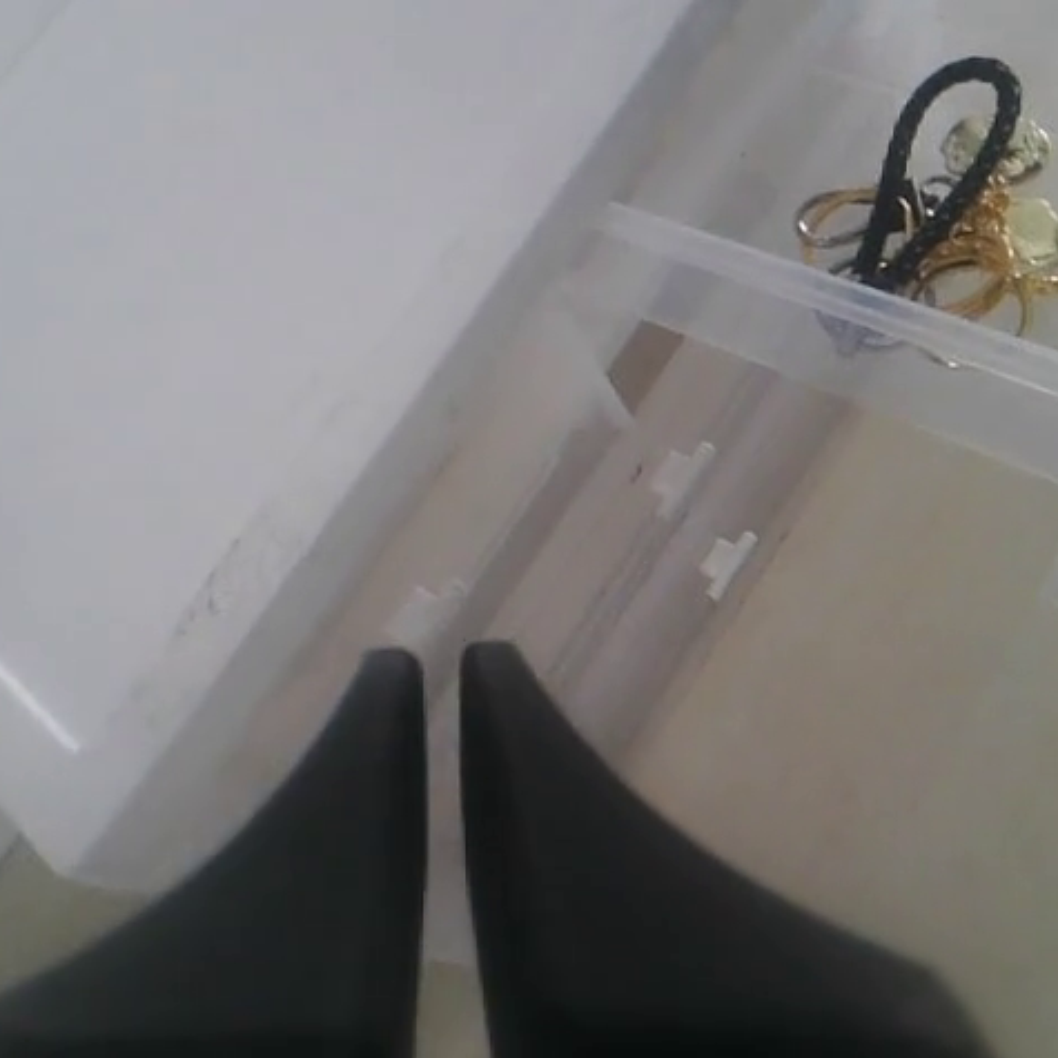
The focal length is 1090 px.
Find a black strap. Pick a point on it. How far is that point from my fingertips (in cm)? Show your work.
Where the fingertips would meet: at (441, 776), depth ≈ 12.0 cm
Black strap: at (956, 76), depth ≈ 31.2 cm
Ahead = object depth - fingertip depth = 31.2 - 12.0 = 19.2 cm
Right of the fingertips ≈ 14.8 cm
Down from the fingertips ≈ -14.7 cm
Total distance = √(ahead² + right² + down²) = √(19.2² + 14.8² + (-14.7)²) = 28.4 cm
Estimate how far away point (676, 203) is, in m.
0.319
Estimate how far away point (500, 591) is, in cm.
33.5
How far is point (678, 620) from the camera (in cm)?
42.7
